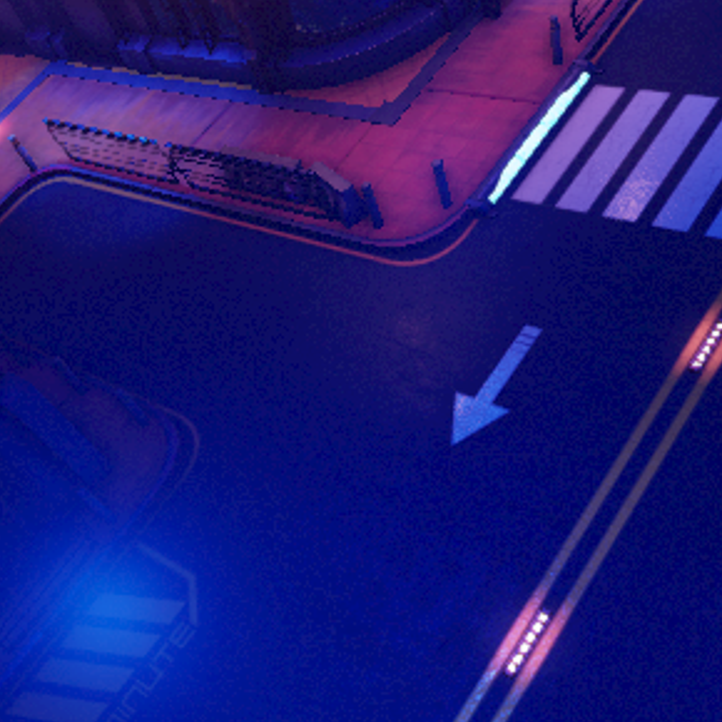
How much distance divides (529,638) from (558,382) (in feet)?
16.3

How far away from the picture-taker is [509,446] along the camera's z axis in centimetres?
1397

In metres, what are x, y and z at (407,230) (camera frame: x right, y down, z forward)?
(0.99, -2.62, 18.31)

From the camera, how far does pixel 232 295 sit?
62.4ft

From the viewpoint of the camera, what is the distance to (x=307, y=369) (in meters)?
16.7

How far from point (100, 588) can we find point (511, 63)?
1553 cm

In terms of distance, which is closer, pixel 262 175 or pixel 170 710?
pixel 170 710

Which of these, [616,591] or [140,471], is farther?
[140,471]

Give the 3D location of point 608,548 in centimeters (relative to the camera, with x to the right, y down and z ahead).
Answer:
(387, 297, 1213)

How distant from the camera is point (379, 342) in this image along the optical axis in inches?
654

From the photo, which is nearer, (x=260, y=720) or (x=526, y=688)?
(x=526, y=688)

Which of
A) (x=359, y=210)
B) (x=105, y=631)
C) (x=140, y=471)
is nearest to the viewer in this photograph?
(x=105, y=631)

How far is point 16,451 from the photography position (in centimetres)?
1457

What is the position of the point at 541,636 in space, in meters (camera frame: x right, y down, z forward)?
(2.74, 4.17, 11.47)

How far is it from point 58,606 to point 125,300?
27.3 feet

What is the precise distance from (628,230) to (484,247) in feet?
9.31

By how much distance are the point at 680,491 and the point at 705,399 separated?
1.84 meters

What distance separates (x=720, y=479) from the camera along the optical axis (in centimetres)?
1240

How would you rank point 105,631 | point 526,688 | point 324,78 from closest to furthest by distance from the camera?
point 526,688 → point 105,631 → point 324,78

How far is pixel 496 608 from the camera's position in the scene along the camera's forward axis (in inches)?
472

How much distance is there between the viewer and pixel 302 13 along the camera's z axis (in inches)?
893

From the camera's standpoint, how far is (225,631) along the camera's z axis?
13.1m

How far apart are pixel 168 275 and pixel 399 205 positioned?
587cm
